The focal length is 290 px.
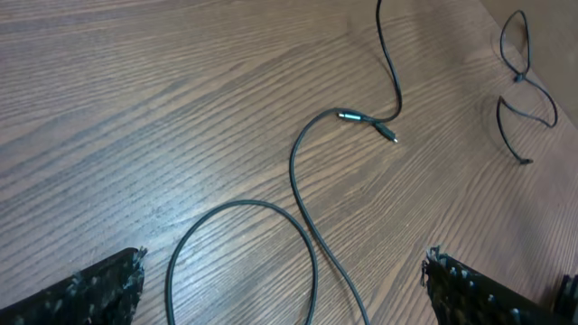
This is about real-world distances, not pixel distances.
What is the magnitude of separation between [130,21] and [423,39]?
46.0cm

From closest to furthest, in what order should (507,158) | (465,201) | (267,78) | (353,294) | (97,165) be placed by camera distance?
(97,165) → (353,294) → (267,78) → (465,201) → (507,158)

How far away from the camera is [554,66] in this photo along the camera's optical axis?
65.9cm

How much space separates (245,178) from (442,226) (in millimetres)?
262

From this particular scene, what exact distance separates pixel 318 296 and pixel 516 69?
0.68 m

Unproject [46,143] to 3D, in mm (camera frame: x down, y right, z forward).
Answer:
(-15, -190, 226)

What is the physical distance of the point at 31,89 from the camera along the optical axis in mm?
235

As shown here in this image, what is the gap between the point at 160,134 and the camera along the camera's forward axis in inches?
10.44

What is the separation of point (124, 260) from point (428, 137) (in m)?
0.42

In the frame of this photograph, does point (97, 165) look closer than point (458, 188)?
Yes

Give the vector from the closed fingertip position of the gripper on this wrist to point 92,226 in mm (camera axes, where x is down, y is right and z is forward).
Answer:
(14, -148, 124)

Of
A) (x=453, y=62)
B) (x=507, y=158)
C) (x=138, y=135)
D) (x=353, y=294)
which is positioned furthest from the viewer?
(x=453, y=62)

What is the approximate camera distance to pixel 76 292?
0.07m

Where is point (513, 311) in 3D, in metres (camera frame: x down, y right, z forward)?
(0.032, 0.048, 0.062)

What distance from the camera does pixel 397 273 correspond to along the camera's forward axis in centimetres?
31.8

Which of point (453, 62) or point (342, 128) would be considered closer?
point (342, 128)

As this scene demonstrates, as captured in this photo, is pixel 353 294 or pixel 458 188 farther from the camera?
pixel 458 188

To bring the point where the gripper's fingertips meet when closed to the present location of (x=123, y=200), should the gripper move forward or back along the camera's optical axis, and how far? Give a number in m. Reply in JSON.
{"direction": "forward", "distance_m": 0.138}

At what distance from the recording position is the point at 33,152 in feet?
0.72

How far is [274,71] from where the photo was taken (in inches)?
13.63

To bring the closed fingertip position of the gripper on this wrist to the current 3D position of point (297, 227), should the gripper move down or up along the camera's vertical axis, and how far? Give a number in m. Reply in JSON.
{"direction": "down", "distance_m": 0.029}

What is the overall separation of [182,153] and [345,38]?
293 millimetres

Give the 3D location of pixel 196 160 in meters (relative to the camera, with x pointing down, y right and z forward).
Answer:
(-0.003, -0.086, 0.270)

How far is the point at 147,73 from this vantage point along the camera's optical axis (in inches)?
11.07

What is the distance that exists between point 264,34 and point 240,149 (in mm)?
162

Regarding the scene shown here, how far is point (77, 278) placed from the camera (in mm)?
70

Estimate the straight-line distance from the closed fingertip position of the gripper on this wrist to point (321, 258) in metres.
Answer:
0.20
